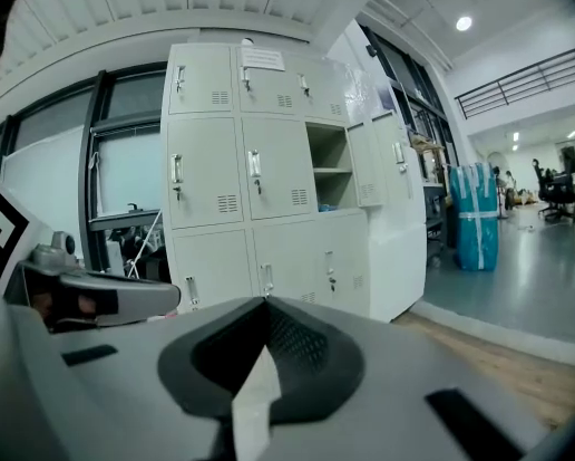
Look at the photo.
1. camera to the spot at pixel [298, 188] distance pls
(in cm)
About 65.6 centimeters from the camera.
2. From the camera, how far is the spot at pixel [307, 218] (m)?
Somewhere near 0.679 meters.
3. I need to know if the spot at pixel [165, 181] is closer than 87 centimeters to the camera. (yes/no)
Yes.
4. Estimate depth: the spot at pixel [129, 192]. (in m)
Around 0.863 meters.
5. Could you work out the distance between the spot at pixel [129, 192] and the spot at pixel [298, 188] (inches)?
The distance is about 46.1 inches.
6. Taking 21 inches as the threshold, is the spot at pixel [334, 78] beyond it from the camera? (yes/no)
Yes.
